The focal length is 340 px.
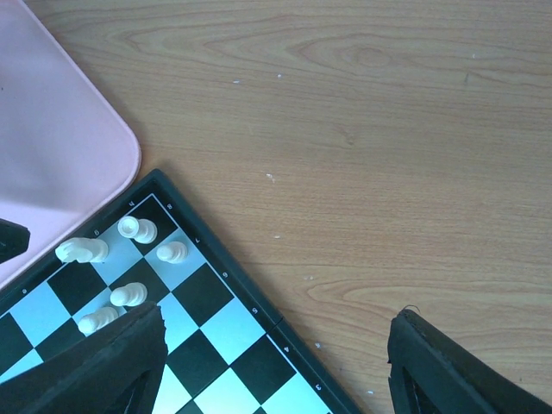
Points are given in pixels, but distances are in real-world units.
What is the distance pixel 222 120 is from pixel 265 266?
0.395ft

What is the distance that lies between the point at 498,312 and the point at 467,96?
0.169 meters

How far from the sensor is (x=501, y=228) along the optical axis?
253 mm

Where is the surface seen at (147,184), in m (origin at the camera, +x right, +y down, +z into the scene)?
(-0.095, -0.016, 0.247)

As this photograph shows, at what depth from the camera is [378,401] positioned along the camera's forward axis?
0.767 ft

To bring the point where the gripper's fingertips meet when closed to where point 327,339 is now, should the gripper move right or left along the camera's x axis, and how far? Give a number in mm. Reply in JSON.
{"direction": "right", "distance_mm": 35}

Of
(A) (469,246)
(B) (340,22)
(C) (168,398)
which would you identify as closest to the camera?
(C) (168,398)

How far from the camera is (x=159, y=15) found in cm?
28.8

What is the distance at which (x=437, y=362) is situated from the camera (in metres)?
0.067

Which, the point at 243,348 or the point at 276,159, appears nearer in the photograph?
the point at 243,348

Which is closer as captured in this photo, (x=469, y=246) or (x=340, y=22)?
(x=469, y=246)

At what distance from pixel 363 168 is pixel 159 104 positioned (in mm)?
172

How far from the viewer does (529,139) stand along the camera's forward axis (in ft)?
0.866

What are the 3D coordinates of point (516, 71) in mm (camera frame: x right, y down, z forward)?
(196, -110, 273)

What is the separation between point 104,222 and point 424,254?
9.27 inches

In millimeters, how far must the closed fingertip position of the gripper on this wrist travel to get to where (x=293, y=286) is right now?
156

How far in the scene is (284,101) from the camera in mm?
273

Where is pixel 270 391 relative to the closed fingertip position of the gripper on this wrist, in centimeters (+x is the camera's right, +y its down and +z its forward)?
(-0.5, 8.8, 12.6)

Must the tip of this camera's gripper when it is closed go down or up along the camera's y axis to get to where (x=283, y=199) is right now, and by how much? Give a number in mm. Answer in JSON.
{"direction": "up", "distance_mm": 39}

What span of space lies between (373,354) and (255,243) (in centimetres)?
11.6

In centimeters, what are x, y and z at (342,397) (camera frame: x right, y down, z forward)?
(4.4, 12.6, 22.1)

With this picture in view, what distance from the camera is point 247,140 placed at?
0.268 m

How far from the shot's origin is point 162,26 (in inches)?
11.27

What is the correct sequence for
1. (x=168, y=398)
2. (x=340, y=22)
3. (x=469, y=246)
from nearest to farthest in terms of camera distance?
(x=168, y=398), (x=469, y=246), (x=340, y=22)

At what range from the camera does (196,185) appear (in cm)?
26.2

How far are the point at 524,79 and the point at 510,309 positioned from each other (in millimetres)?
183
